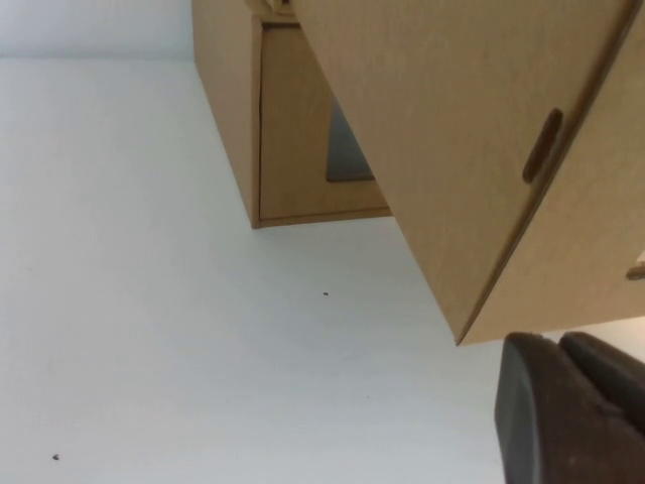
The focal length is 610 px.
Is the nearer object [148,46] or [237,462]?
[237,462]

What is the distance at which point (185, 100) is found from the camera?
1.785 feet

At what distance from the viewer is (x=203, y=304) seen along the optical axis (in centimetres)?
35.1

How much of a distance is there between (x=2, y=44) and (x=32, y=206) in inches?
9.03

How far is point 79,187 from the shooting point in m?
0.433

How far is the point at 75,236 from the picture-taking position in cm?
39.1

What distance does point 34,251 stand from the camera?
378mm

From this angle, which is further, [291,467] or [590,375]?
[291,467]

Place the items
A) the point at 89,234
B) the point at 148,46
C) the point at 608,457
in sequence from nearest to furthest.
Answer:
the point at 608,457 < the point at 89,234 < the point at 148,46

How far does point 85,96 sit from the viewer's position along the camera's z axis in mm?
541

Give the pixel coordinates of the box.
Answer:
(454,132)

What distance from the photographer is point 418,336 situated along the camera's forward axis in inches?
13.51

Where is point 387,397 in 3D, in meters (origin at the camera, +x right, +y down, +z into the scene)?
(0.031, 0.075, 0.309)

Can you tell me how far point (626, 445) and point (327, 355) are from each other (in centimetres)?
25.4

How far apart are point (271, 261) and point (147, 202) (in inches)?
4.13

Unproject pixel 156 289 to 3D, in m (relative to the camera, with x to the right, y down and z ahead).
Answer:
(-0.098, 0.024, 0.357)

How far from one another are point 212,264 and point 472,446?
184 millimetres

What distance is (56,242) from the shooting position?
0.386m
